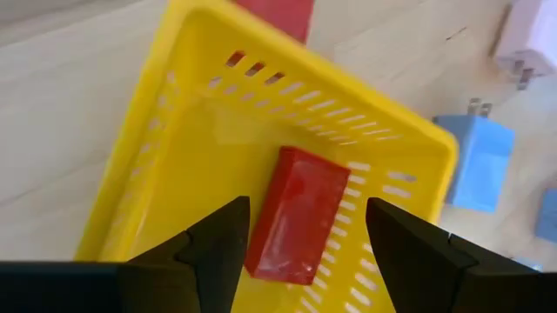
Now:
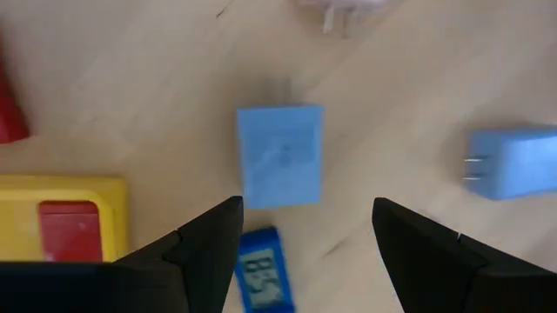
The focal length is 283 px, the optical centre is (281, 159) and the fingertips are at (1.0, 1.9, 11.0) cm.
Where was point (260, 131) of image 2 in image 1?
[482, 138]
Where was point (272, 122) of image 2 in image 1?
[490, 133]
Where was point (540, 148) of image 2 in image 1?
out of view
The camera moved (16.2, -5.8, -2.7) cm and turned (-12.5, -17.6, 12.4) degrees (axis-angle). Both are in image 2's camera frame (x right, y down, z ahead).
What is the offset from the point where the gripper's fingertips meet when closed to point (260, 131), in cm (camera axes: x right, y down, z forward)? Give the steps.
In image 1: (482, 138)
Lens distortion: small
Corrected for the turn = (482, 138) rotated by (12.5, 17.6, -12.4) degrees = (658, -22)
Parallax in x = 658 − 260 = 398 px
Pixels from centre = 658 − 281 = 377 px
Depth = (focal length × move right − pixels from centre × move ahead) ÷ parallax = (283 × 16.2 − 377 × (-2.7)) ÷ 398 = (4584.6 − (-1017.9)) ÷ 398 = 5602.5 ÷ 398 = 14.1 cm
Right of the camera = (x − centre x) × depth ÷ focal length = (260 − 281) × 14.1 ÷ 283 = -1.0 cm
Down from the camera = (y − centre y) × depth ÷ focal length = (131 − 159) × 14.1 ÷ 283 = -1.4 cm
Offset = (right, down, depth) − fingertips = (-1.0, -1.4, 14.1) − (1.0, 1.9, 11.0) = (-2.0, -3.3, 3.1) cm
Would closing now pinch that exact spot? no
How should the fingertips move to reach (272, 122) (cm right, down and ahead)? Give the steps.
In image 1: (490, 133)
Lens distortion: small
Corrected for the turn = (490, 133) rotated by (12.5, 17.6, -12.4) degrees = (674, -34)
Parallax in x = 674 − 272 = 402 px
Pixels from centre = 674 − 281 = 393 px
Depth = (focal length × move right − pixels from centre × move ahead) ÷ parallax = (283 × 16.2 − 393 × (-2.7)) ÷ 402 = (4584.6 − (-1061.1)) ÷ 402 = 5645.7 ÷ 402 = 14.0 cm
Right of the camera = (x − centre x) × depth ÷ focal length = (272 − 281) × 14.0 ÷ 283 = -0.4 cm
Down from the camera = (y − centre y) × depth ÷ focal length = (122 − 159) × 14.0 ÷ 283 = -1.8 cm
Offset = (right, down, depth) − fingertips = (-0.4, -1.8, 14.0) − (1.0, 1.9, 11.0) = (-1.4, -3.7, 3.0) cm
Would closing now pinch that exact spot? no
